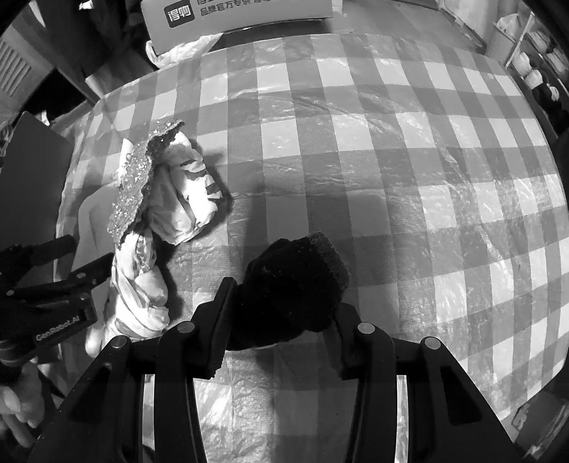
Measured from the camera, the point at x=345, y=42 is 17.1cm away.
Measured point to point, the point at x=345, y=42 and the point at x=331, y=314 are 24.3cm apart.
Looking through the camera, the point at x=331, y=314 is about 8.7cm away.
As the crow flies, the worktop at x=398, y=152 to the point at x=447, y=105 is 9.1cm.
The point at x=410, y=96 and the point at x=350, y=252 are 15.8cm apart.
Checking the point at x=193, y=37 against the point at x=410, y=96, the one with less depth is the point at x=410, y=96.
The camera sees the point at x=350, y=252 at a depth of 15.4cm.
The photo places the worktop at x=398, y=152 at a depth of 16.2cm.
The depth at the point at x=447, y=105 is 15.9cm.
